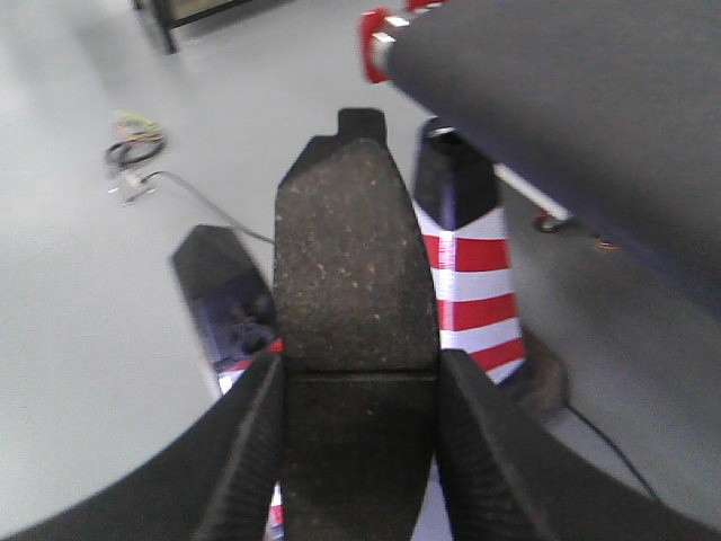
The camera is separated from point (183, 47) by 2.58 meters.
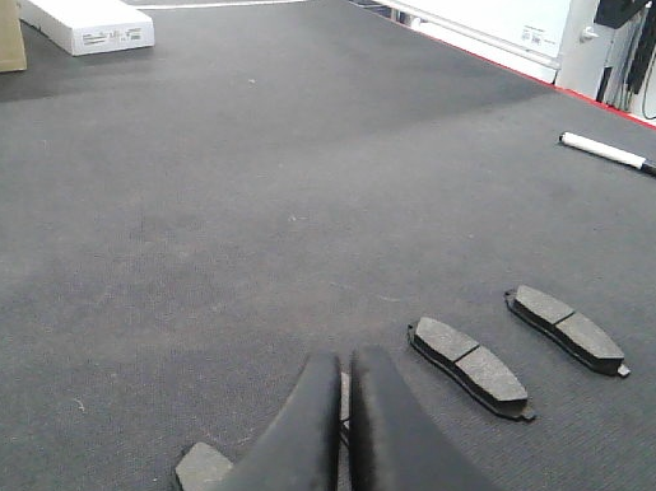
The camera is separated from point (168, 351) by 0.46 meters.
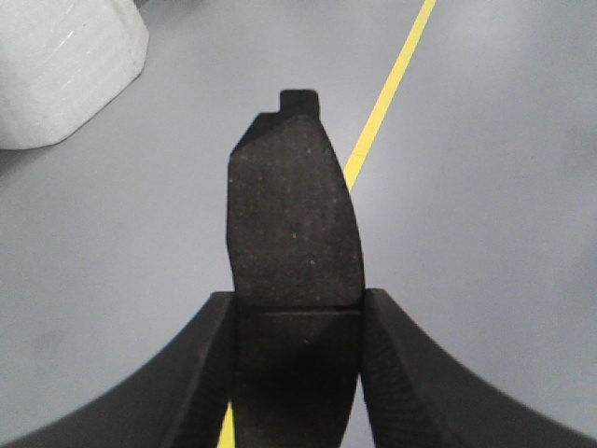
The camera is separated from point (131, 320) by 1.24 meters.
